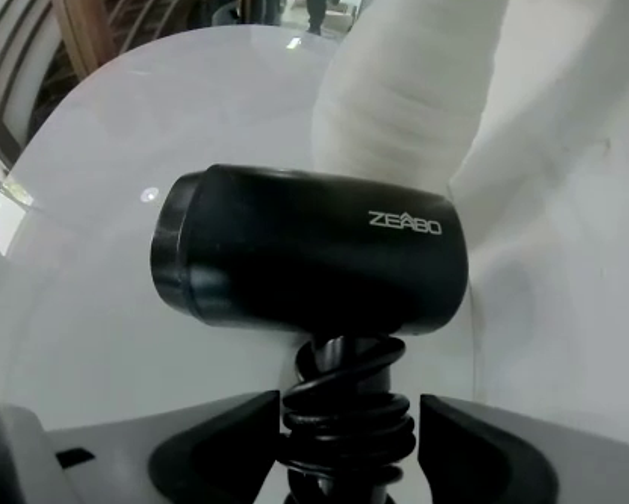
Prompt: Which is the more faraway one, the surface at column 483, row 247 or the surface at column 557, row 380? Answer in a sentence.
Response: The more distant is the surface at column 483, row 247.

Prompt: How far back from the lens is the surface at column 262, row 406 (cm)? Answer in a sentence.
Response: The depth is 8.9 cm.

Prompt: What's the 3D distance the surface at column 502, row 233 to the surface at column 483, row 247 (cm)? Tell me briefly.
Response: Just about 2.1 cm.

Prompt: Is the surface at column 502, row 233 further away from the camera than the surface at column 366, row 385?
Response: yep

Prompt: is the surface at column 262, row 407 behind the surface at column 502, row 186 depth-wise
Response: nope

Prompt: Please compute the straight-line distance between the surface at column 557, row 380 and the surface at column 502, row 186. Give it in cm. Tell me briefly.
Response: Approximately 15.2 cm.

